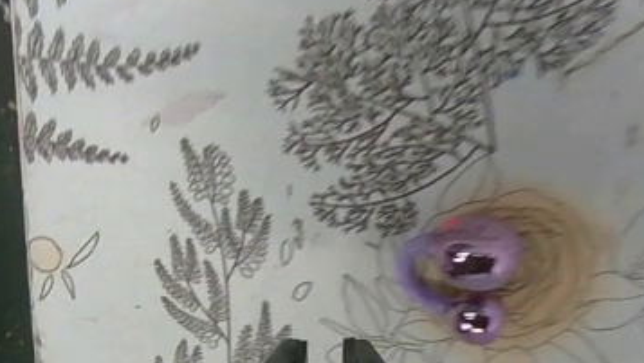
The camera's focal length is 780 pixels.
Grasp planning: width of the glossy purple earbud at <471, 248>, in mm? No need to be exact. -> roughly 25 mm
